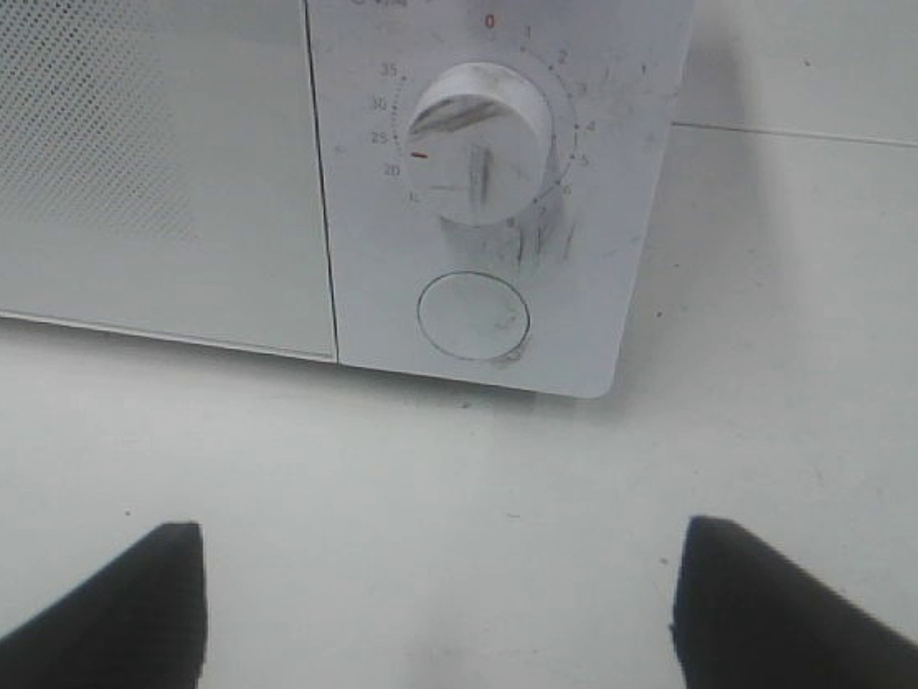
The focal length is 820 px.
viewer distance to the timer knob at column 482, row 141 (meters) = 0.20
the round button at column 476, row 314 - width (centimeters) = 3
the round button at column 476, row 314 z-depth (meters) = 0.26
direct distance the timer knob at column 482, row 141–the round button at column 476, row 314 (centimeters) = 7
